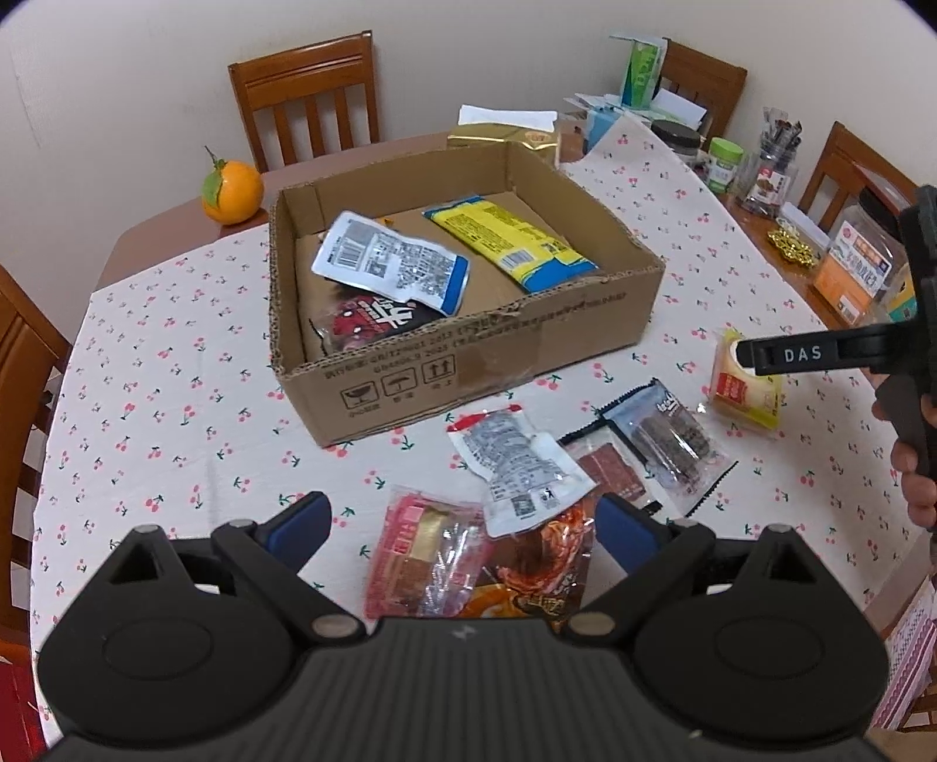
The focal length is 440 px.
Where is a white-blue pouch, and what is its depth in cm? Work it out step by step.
Location: (389, 261)
Endpoints: (324, 239), (463, 291)
Apparent span = sqrt((463 - 324)^2 + (291 - 239)^2) = 148 px
Actual span ≈ 11.5 cm
Depth = focal length * actual span / apparent span = 440 * 11.5 / 148 = 34.2 cm
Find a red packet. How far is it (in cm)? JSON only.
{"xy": [427, 551], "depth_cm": 21.5}
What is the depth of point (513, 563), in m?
0.21
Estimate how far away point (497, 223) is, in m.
0.38
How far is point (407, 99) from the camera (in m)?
1.07
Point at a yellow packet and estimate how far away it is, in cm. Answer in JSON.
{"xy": [509, 240], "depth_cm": 35.3}
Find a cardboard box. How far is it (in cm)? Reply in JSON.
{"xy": [486, 375], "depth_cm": 27.9}
